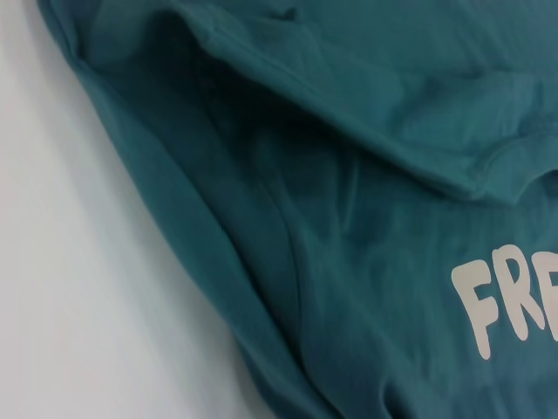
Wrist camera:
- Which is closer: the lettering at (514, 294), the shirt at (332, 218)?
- I'd say the shirt.
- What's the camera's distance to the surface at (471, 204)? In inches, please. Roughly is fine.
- Somewhere near 12 inches.
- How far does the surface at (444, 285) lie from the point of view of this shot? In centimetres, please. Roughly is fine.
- The depth is 26 centimetres.
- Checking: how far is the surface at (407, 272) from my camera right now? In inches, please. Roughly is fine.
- The depth is 10 inches.
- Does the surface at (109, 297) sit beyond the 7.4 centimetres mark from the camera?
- Yes.
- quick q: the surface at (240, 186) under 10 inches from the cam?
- Yes.
